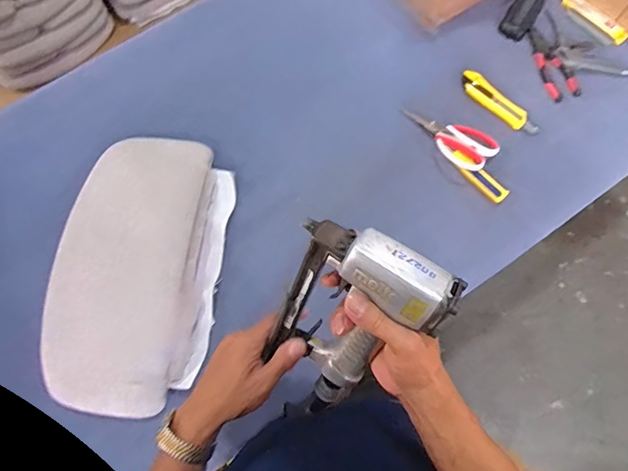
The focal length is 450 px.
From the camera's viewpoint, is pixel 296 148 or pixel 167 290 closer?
pixel 167 290

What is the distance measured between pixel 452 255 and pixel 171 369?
1.615 ft

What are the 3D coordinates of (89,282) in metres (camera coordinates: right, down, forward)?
(-0.350, 0.074, 0.702)

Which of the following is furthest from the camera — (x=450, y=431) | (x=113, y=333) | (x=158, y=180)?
(x=158, y=180)

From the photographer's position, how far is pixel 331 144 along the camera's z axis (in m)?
0.83

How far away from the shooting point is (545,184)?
0.77 meters

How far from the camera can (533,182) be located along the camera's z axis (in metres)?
0.77

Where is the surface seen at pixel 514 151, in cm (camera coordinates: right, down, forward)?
(35.1, -14.6, 78.5)

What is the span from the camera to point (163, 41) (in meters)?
0.92

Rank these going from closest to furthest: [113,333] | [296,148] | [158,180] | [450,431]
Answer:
[450,431]
[113,333]
[158,180]
[296,148]

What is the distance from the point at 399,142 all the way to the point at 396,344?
0.53m

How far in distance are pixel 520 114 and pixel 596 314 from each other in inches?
37.62

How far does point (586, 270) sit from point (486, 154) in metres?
0.97

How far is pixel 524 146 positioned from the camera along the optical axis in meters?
0.78

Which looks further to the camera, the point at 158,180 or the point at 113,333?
the point at 158,180

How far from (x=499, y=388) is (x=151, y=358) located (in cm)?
114.1

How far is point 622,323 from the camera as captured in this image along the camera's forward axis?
56.02 inches

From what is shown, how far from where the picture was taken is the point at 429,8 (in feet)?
2.66

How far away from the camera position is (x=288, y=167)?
32.51 inches

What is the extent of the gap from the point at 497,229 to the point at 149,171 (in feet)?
1.97

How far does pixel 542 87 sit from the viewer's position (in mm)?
813

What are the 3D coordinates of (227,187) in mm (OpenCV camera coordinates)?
(-149, -82, 772)
